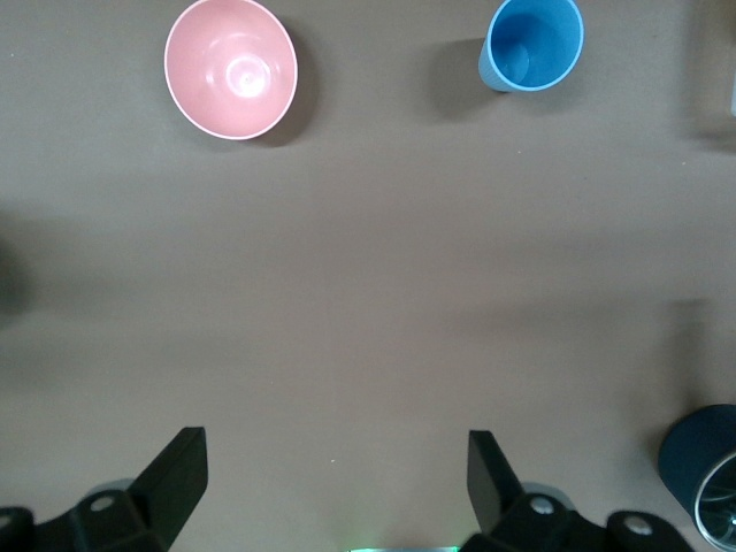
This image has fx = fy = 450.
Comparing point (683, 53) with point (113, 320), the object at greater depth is point (113, 320).
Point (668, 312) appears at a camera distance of 55.5 cm.
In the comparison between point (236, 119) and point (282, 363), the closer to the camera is point (236, 119).
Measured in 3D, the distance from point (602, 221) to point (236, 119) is 43.8 cm.
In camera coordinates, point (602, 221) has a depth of 52.7 cm.
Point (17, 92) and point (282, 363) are 44.2 cm apart.
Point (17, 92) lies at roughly 50.6 cm from the camera.
